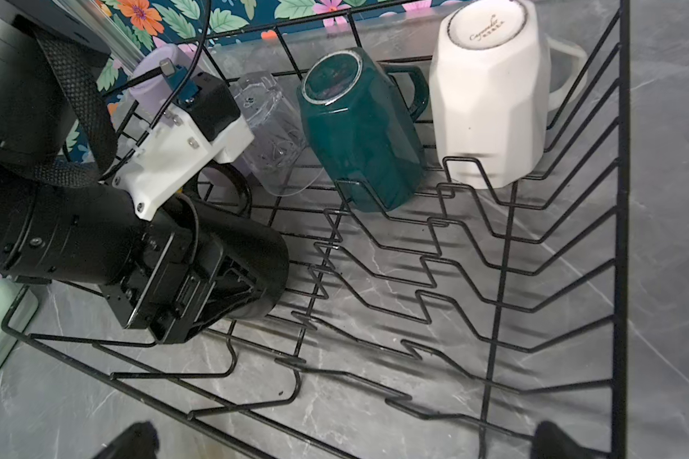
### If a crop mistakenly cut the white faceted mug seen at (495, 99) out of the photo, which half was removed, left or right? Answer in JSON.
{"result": "right"}

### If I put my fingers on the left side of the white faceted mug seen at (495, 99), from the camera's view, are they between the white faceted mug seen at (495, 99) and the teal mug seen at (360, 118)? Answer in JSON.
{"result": "yes"}

